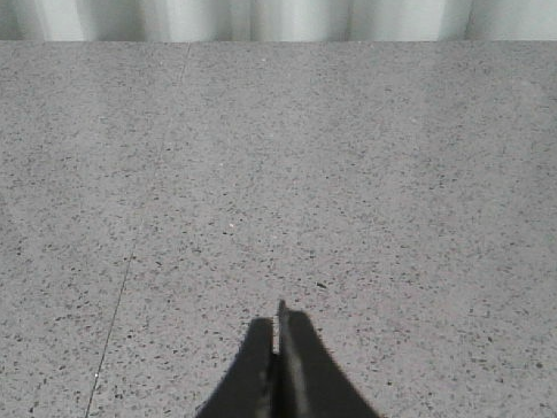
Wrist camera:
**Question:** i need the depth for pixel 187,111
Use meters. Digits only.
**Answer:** 0.510

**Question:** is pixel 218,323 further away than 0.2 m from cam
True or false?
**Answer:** true

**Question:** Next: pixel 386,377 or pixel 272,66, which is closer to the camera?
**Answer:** pixel 386,377

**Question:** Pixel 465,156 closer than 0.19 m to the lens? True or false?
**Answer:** false

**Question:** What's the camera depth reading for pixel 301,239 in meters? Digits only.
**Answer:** 0.383

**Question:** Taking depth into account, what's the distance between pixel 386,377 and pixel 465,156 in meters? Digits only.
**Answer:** 0.225

